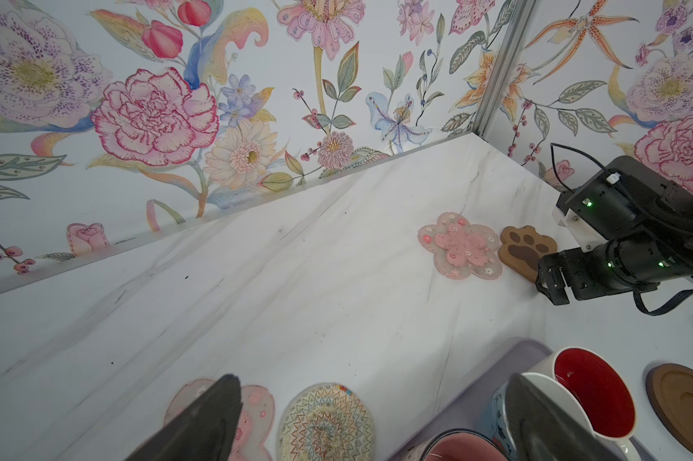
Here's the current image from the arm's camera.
Could you estimate how far the woven round coaster at (326, 423) is from the fingertips of the gripper?
Answer:
0.273 m
gripper pushed 0.43 m where it points... still short of the tray at (529, 351)?
Answer:
no
Exercise: find the lateral displacement from the fingertips to the tray at (529, 351).
Answer:
0.223 m right
Tell me the along-axis distance from the gripper's tips to the pink flower coaster at (464, 245).
Answer:
0.383 m
